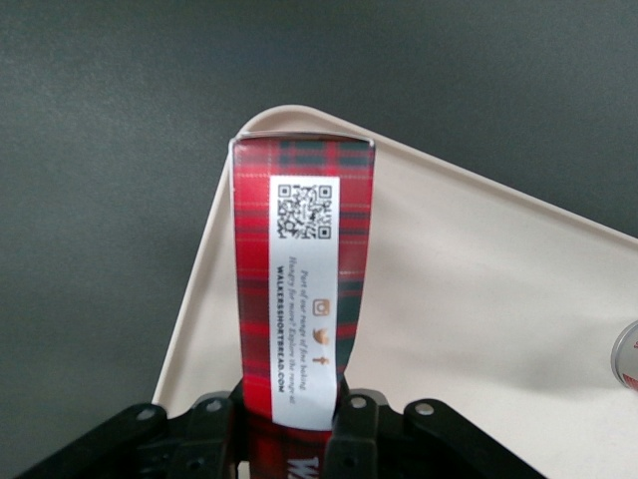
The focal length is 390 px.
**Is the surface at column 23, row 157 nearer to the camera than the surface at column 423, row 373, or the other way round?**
the surface at column 23, row 157

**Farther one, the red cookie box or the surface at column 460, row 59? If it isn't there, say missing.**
the surface at column 460, row 59

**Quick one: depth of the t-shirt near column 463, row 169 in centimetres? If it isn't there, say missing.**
missing

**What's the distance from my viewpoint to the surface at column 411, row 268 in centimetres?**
~22.8 cm

